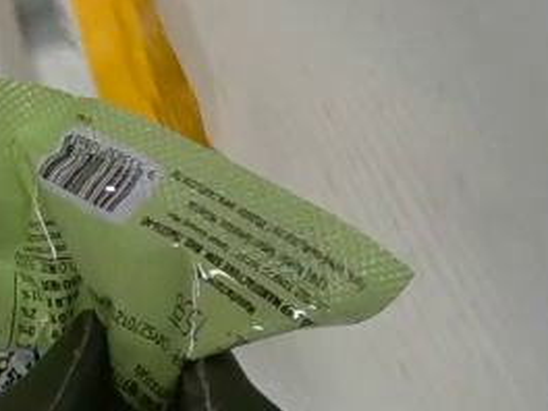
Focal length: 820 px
- How far from the camera would you say the point at (30, 397) is in inches? No need to be exact. Leave out the unit.
= 4
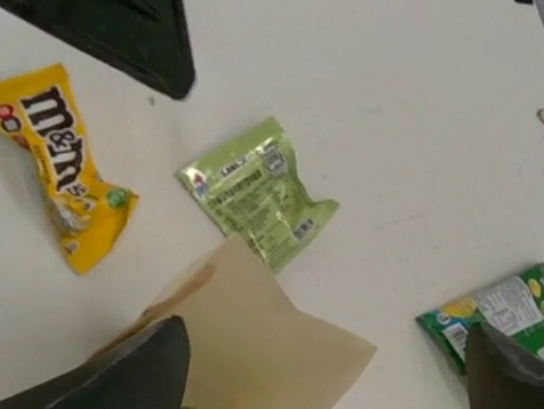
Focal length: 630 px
- How far from the camera would you say the point at (265, 245) is in inches? No need to be exact. Leave out the unit.
= 19
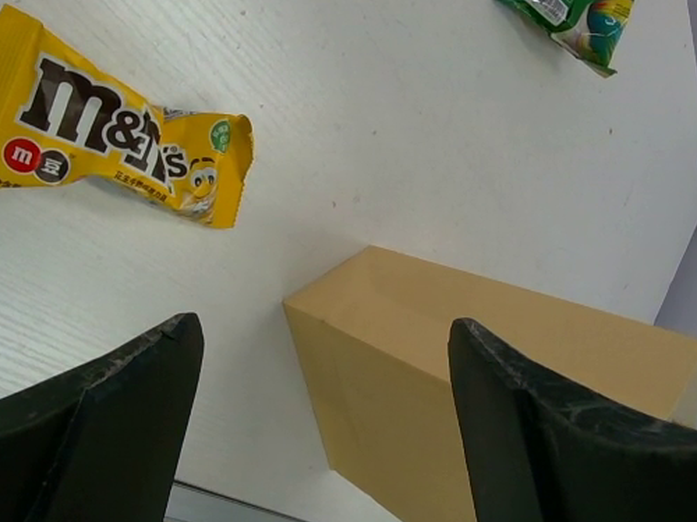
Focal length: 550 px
- How far from the camera would you say the point at (29, 504) is in inches? No need to be exact. Leave out the unit.
= 3
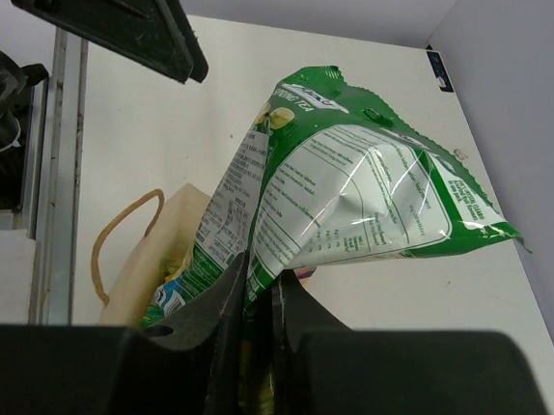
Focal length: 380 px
- How far from the camera would you say the point at (453, 253) is in inches? No need to be exact. Leave out the unit.
= 4
